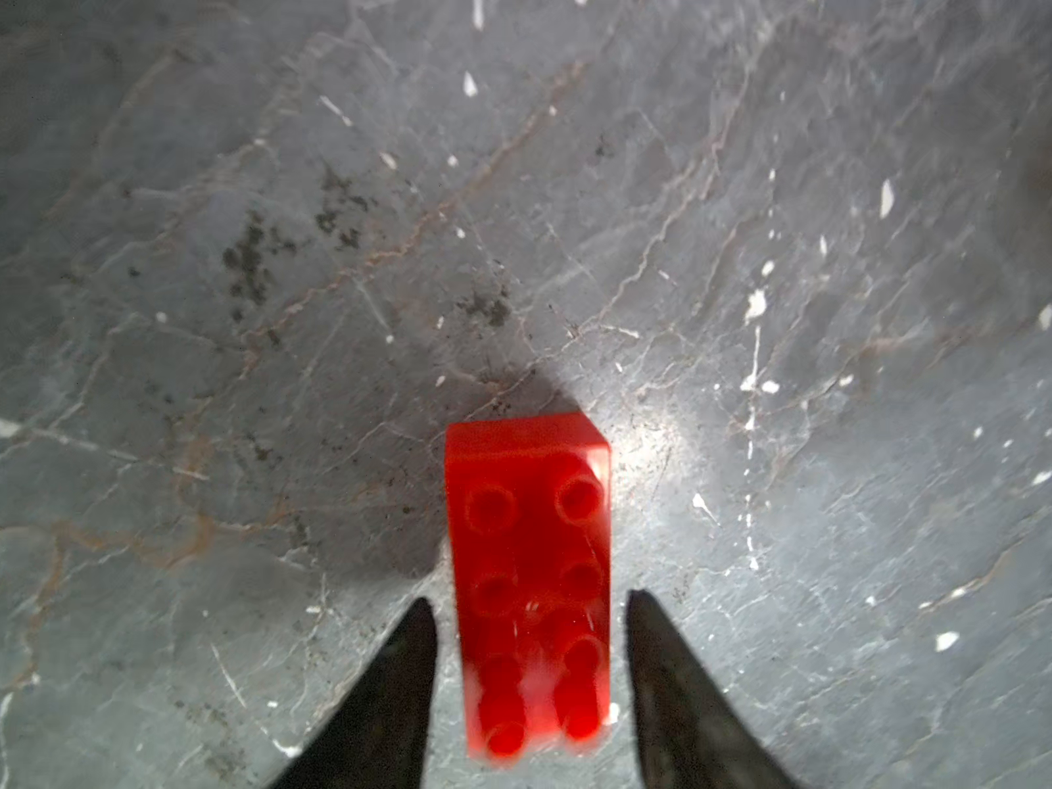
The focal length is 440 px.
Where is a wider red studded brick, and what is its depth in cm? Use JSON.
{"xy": [526, 692], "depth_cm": 8.3}
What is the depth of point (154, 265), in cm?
7.9
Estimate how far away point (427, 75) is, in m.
0.08
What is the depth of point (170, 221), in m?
0.08
